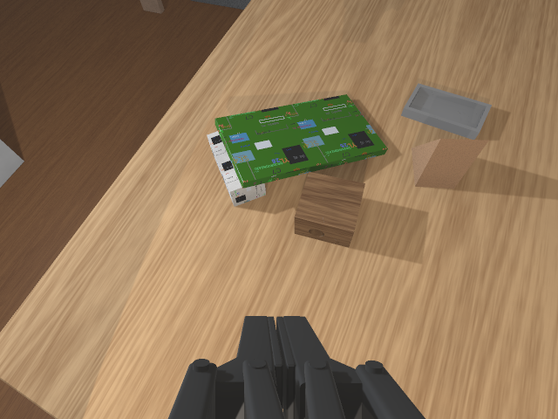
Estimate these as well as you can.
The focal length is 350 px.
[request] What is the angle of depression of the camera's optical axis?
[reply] 61°
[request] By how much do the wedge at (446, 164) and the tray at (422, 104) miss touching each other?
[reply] 0.034 metres
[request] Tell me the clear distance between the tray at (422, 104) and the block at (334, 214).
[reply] 0.185 metres
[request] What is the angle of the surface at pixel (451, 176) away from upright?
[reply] 0°
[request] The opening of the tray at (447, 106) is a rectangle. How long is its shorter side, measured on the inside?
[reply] 0.051 metres
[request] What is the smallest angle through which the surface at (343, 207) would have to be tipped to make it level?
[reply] 0°
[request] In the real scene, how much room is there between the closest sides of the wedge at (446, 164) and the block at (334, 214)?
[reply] 0.085 metres
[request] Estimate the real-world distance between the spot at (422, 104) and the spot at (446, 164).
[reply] 0.167 metres
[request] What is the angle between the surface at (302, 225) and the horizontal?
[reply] 90°
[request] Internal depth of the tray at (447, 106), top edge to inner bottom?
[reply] 0.011 metres
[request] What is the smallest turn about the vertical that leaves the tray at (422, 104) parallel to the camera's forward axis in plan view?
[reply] 55°
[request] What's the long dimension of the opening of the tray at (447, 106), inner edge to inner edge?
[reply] 0.102 metres
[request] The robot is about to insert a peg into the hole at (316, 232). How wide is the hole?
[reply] 0.021 metres
